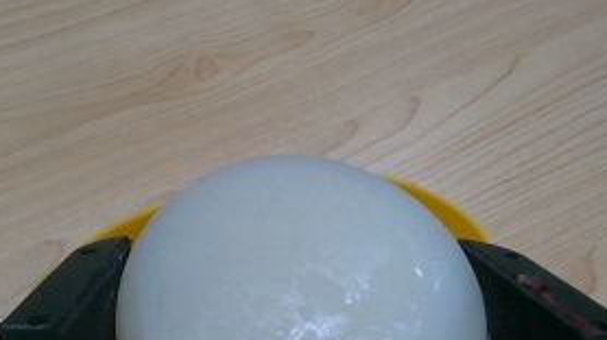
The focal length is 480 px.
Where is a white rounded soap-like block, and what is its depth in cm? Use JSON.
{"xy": [300, 314], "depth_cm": 7.4}
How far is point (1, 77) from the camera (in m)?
0.21
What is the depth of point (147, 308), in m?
0.08
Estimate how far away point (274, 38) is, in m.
0.23
